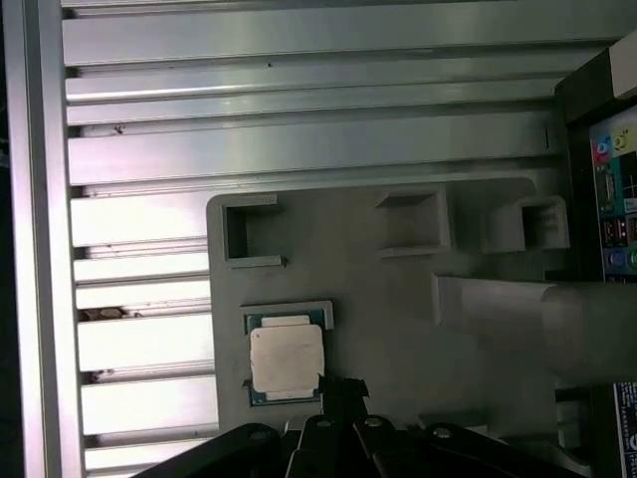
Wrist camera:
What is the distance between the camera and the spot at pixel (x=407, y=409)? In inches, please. 9.9
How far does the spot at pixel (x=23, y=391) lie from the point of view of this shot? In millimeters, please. 243
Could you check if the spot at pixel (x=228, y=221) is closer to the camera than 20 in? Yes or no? yes
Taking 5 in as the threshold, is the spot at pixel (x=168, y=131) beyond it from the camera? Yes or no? yes
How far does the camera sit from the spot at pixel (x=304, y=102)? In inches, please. 10.3
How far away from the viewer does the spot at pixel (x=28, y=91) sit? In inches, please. 10.0
